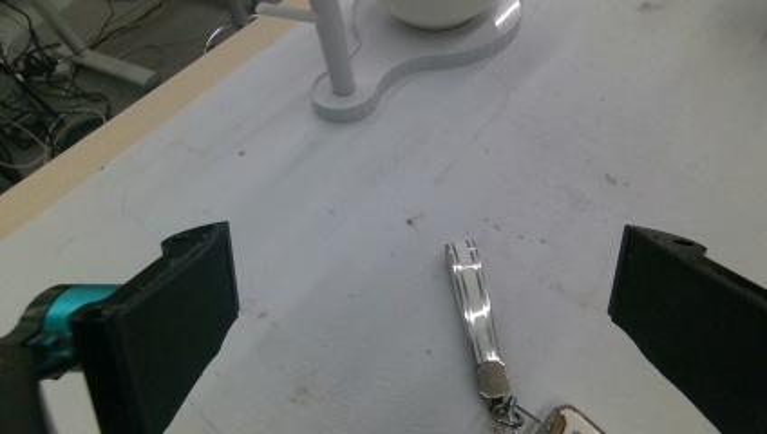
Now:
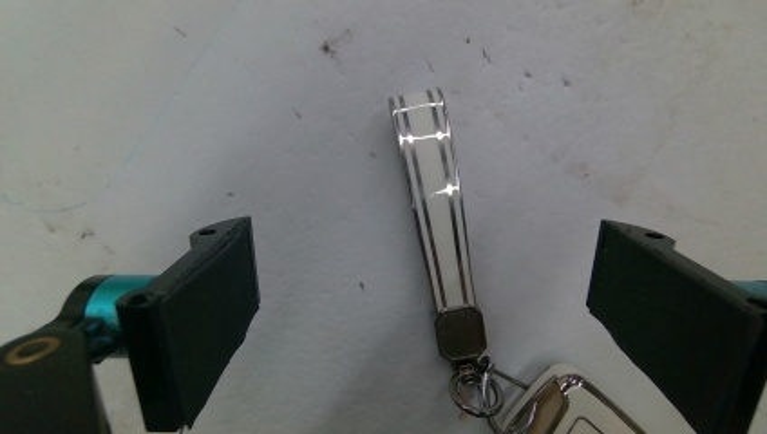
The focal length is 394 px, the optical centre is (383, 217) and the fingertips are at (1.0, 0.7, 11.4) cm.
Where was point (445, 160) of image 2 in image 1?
[479, 279]
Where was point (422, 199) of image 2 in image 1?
[467, 300]
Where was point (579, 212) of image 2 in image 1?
[560, 311]
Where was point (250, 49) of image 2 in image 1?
[368, 221]
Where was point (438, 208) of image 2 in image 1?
[475, 304]
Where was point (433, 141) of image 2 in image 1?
[471, 270]
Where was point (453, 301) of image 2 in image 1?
[487, 357]
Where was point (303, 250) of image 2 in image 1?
[392, 329]
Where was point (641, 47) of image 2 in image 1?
[582, 225]
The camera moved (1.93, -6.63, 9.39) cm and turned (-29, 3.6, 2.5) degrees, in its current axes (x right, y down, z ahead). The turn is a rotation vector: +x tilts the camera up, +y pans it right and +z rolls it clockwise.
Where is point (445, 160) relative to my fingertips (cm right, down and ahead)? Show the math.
Same point in image 1: (479, 279)
Lens distortion: small
Without the rotation = (479, 279) rotated by (29, -3.6, -2.5) degrees = (455, 70)
Parallax in y = 70 - 160 = -90 px
Pixels from centre = 70 - 217 = -147 px
Depth = (focal length × move down - pixels from centre × move ahead) / parallax = (394 × (-6.63) - (-147) × 9.39) / (-90) = (-2612.22 - (-1380.33)) / (-90) = -1231.89 / (-90) = 13.7 cm
Right of the camera = (x - centre x) × depth / focal length = (445 - 383) × 13.7 / 394 = 2.2 cm
Down from the camera = (y - centre y) × depth / focal length = (160 - 217) × 13.7 / 394 = -2.0 cm
From the fingertips = (right, down, depth) - fingertips = (2.2, -2.0, 13.7) - (1.0, 0.7, 11.4) = (1.2, -2.7, 2.3) cm
Would the fingertips close on that exact spot? no
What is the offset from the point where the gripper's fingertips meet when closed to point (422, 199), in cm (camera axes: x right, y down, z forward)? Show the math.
Same point in image 1: (467, 300)
Lens distortion: small
Without the rotation = (467, 300) rotated by (29, -3.6, -2.5) degrees = (442, 93)
Parallax in y = 93 - 199 = -106 px
Pixels from centre = 93 - 217 = -124 px
Depth = (focal length × move down - pixels from centre × move ahead) / parallax = (394 × (-6.63) - (-124) × 9.39) / (-106) = (-2612.22 - (-1164.36)) / (-106) = -1447.86 / (-106) = 13.7 cm
Right of the camera = (x - centre x) × depth / focal length = (422 - 383) × 13.7 / 394 = 1.4 cm
Down from the camera = (y - centre y) × depth / focal length = (199 - 217) × 13.7 / 394 = -0.6 cm
From the fingertips = (right, down, depth) - fingertips = (1.4, -0.6, 13.7) - (1.0, 0.7, 11.4) = (0.4, -1.3, 2.3) cm
Would the fingertips close on that exact spot? no
